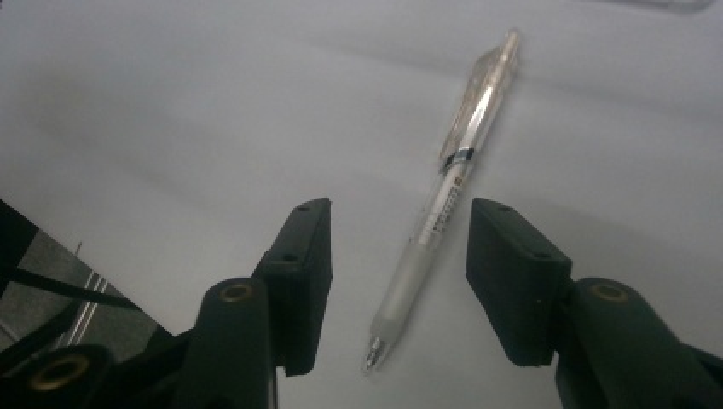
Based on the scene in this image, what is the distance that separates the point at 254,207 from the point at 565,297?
0.480ft

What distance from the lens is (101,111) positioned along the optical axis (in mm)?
236

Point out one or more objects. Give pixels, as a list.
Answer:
- clear pen [444,196]

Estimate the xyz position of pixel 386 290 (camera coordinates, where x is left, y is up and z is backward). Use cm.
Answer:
(-1.0, -3.6, -15.4)

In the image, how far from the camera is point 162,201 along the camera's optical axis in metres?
0.20

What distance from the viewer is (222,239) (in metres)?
0.19

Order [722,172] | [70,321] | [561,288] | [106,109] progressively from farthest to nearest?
[70,321], [106,109], [722,172], [561,288]

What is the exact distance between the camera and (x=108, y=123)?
0.759ft

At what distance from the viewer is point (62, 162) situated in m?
0.24

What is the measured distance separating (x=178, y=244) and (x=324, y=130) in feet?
0.32

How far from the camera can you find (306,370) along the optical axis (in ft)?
0.25

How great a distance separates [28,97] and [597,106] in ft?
1.16

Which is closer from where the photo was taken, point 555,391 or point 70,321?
point 555,391

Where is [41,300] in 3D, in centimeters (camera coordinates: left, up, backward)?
(95.5, -28.8, -109.9)

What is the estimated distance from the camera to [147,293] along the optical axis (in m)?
0.20

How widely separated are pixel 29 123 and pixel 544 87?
324 millimetres

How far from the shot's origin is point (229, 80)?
20.6 centimetres

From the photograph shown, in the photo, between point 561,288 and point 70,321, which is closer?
point 561,288
